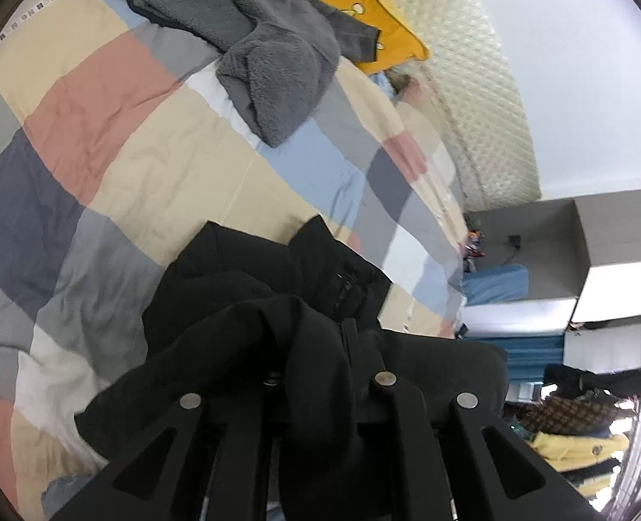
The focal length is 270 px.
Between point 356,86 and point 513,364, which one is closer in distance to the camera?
point 356,86

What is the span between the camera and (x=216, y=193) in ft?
1.140

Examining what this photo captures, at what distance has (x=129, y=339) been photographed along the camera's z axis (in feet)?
0.778

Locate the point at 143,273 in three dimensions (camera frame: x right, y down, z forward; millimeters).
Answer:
(-208, 15, 263)

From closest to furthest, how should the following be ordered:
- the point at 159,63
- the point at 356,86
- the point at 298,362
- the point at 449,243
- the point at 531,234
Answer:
the point at 298,362, the point at 159,63, the point at 356,86, the point at 449,243, the point at 531,234

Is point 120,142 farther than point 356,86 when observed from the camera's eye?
No

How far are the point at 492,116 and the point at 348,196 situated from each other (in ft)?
2.961

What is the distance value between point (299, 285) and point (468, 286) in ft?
4.073

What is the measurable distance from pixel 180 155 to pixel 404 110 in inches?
31.28

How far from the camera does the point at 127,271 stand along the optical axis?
9.65 inches

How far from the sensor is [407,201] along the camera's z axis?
0.765 m

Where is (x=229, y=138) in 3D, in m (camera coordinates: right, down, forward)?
(-0.142, -0.189, 0.368)

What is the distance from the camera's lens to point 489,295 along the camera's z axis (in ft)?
4.364

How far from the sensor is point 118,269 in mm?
234

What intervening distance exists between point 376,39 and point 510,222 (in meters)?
1.332

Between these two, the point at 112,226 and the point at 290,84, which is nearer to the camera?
the point at 112,226

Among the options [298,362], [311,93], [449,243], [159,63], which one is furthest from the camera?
[449,243]

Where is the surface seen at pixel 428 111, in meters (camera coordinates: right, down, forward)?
(0.421, -0.584, 0.867)

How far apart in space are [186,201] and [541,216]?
1.756 m

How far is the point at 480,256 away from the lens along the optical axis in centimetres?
149.6

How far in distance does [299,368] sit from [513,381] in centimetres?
240.2

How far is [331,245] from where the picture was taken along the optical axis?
0.428 metres

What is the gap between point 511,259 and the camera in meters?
1.420
